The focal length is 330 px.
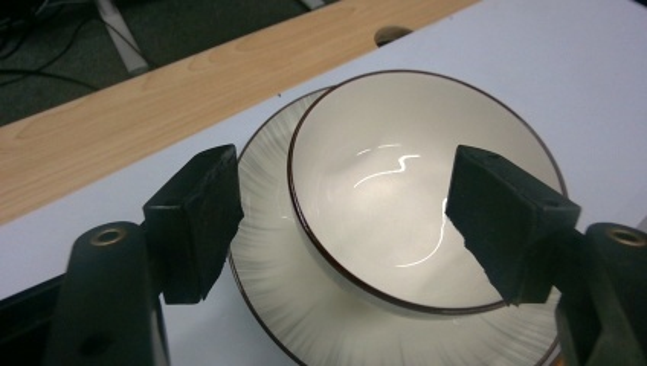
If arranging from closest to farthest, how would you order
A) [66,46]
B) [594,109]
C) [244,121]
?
[244,121] < [594,109] < [66,46]

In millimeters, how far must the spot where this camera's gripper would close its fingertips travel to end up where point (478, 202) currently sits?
43

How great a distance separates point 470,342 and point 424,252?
1.96 inches

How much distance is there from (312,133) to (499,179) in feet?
0.29

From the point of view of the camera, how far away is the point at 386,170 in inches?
8.28

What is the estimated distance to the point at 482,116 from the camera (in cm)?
16.4

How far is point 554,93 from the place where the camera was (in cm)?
27.6

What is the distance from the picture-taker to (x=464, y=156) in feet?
0.33

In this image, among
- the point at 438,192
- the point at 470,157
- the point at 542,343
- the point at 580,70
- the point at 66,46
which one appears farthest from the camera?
the point at 66,46

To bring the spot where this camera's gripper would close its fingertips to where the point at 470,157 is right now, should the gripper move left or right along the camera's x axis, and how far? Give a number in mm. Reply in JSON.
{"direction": "right", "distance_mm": 40}

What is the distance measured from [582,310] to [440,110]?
123mm

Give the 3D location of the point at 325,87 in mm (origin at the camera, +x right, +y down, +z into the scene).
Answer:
(2, -73, 254)

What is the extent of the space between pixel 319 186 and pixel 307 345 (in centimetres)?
9.1

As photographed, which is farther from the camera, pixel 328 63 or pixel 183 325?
pixel 328 63

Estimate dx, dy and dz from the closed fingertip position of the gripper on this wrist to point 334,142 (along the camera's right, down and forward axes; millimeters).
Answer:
(1, -17, 71)

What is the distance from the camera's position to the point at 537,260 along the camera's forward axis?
78mm

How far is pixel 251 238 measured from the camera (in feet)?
0.56

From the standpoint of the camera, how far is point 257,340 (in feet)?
0.54

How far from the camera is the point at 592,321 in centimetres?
6.5

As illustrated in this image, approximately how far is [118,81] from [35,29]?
453 millimetres

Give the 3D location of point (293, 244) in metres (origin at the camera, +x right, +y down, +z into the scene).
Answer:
(-0.017, 0.034, 0.184)

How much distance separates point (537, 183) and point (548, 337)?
104 millimetres

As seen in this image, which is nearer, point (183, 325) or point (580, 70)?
point (183, 325)

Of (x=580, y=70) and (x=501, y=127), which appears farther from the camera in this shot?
(x=580, y=70)

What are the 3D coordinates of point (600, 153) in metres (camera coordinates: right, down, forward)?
(0.207, -0.022, 0.246)

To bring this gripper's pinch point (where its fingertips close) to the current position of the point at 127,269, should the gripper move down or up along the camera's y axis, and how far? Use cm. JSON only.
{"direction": "down", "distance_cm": 2.1}

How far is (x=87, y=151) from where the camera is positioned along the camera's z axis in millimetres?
237
